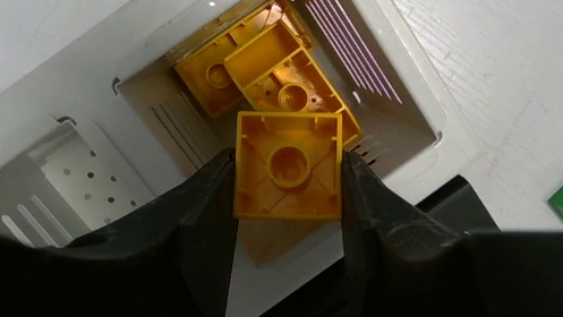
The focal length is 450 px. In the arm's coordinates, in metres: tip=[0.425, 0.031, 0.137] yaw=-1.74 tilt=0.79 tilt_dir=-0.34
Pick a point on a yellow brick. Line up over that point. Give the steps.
Yellow brick: pixel (288, 165)
Spot straight below the gripper: (290, 160)
Offset right in the picture ≈ -0.002 m
Offset up in the picture ≈ -0.001 m
Picture right, in the arm's axes = (cos(yaw), sin(yaw)) = (cos(-1.74), sin(-1.74)) = (-0.168, -0.986)
Picture up, in the arm's axes = (-sin(yaw), cos(yaw)) = (0.986, -0.168)
Move = offset right · picture right + offset up · picture up = -0.002 · (-0.168, -0.986) + (-0.001) · (0.986, -0.168) = (-0.001, 0.002) m
New position = tip + move = (0.425, 0.031) + (-0.001, 0.002) = (0.424, 0.033) m
Length of the move = √((-0.001)² + 0.002²) = 0.002 m
Lined up already (within 0.02 m)? 0.002 < 0.02, so yes
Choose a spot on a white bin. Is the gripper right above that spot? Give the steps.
White bin: pixel (407, 88)
Spot straight below the gripper: (290, 160)
Offset right in the picture ≈ 0.037 m
Offset up in the picture ≈ 0.023 m
Picture right, in the arm's axes = (cos(yaw), sin(yaw)) = (cos(-1.74), sin(-1.74)) = (-0.168, -0.986)
Picture up, in the arm's axes = (-sin(yaw), cos(yaw)) = (0.986, -0.168)
Move = offset right · picture right + offset up · picture up = 0.037 · (-0.168, -0.986) + 0.023 · (0.986, -0.168) = (0.016, -0.040) m
New position = tip + move = (0.425, 0.031) + (0.016, -0.040) = (0.441, -0.009) m
Length of the move = √(0.016² + (-0.040)²) = 0.043 m
Lined up (within 0.02 m)? 0.043 ≥ 0.02, so no
